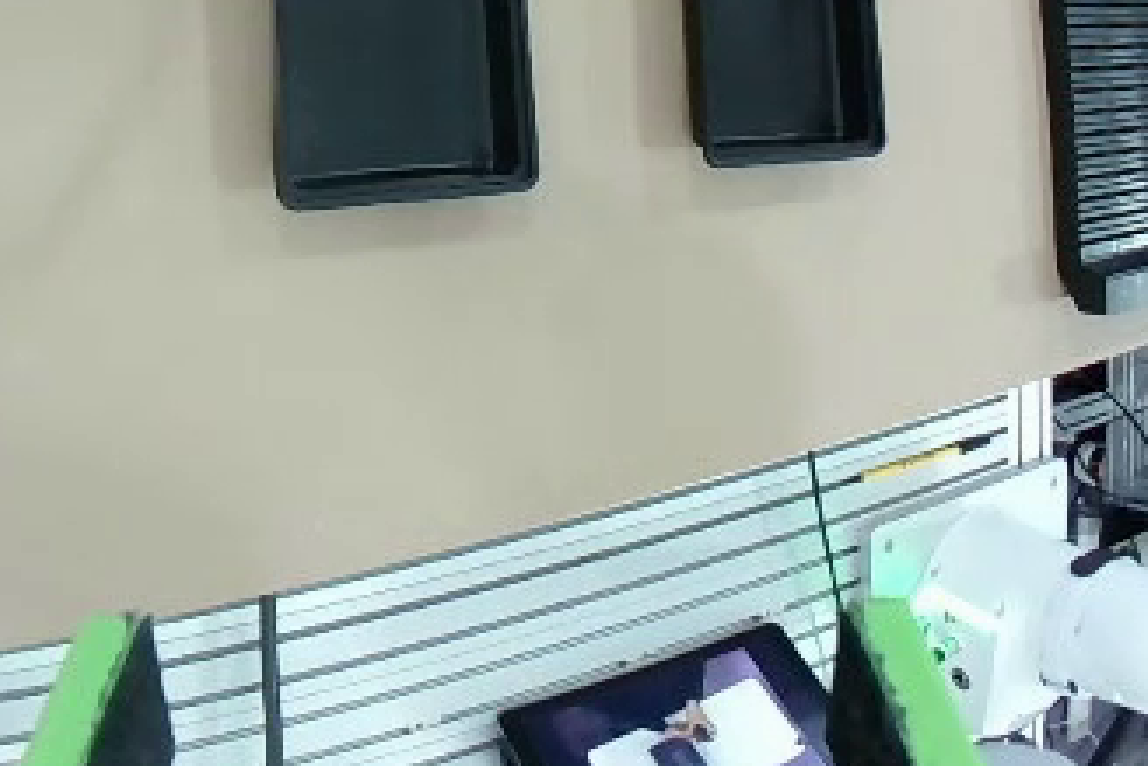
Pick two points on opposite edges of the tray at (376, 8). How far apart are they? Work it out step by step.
Real size ≈ 12.8 cm
Opposite edges: (274, 13), (523, 3)
Apparent size = √((523 - 274)² + (13 - 3)²) = 249 px
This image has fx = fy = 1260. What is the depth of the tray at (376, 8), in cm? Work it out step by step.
Depth = focal length × real size / apparent size = 1260 × 12.8 / 249 = 64.8 cm
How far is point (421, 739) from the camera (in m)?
0.821
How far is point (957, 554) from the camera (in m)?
0.991
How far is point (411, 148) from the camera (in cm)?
64.6
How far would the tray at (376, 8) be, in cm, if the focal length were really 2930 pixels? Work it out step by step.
Depth = focal length × real size / apparent size = 2930 × 12.8 / 249 = 150.6 cm
